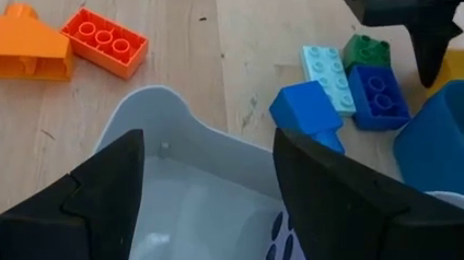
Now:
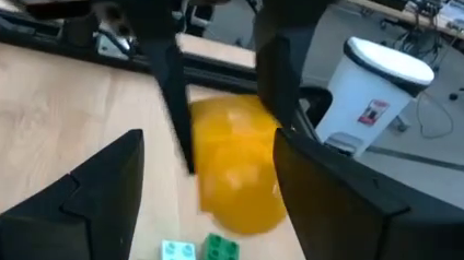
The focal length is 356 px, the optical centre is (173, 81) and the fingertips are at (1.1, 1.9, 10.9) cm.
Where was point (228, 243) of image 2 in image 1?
[377, 42]
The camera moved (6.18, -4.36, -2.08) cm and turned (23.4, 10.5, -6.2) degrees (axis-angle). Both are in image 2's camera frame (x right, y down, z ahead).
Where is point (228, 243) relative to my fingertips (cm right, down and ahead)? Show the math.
Same point in image 1: (377, 42)
Lens distortion: small
Without the rotation = (377, 42) rotated by (-23.4, -10.5, 6.2) degrees = (300, 207)
Shift in x = 300 - 228 = 72 px
Pixels from centre = 300 - 173 = 127 px
Depth = (focal length * move right - pixels from centre * move ahead) / shift = (356 * 6.18 - 127 * (-2.08)) / 72 = (2200.08 - (-264.16)) / 72 = 2464.24 / 72 = 34.2 cm
Right of the camera = (x - centre x) * depth / focal length = (228 - 173) * 34.2 / 356 = 5.3 cm
Down from the camera = (y - centre y) * depth / focal length = (243 - 81) * 34.2 / 356 = 15.6 cm
Offset = (right, down, depth) - fingertips = (5.3, 15.6, 34.2) - (1.1, 1.9, 10.9) = (4.2, 13.7, 23.3) cm
Would the fingertips close on that exact spot? no
